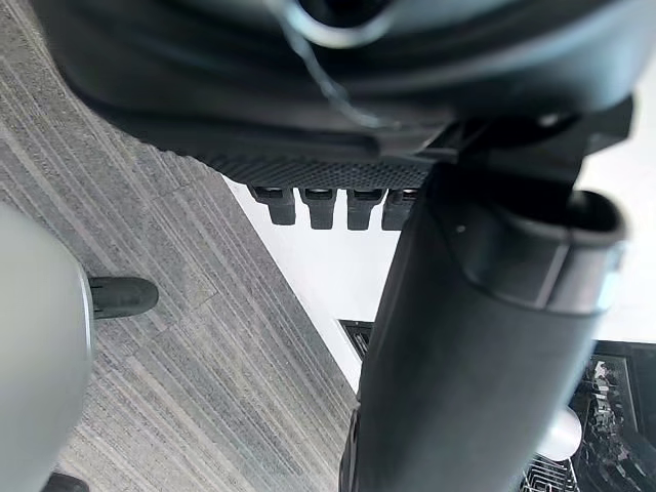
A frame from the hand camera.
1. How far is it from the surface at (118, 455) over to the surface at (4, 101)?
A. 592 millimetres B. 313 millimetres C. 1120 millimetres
A
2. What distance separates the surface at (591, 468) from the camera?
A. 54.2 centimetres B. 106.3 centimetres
A
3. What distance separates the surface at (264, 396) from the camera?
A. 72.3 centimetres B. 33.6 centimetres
A
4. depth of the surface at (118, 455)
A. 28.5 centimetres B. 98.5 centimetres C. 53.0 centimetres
C
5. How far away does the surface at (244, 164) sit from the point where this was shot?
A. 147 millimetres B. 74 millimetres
B
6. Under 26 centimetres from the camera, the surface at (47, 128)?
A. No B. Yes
A
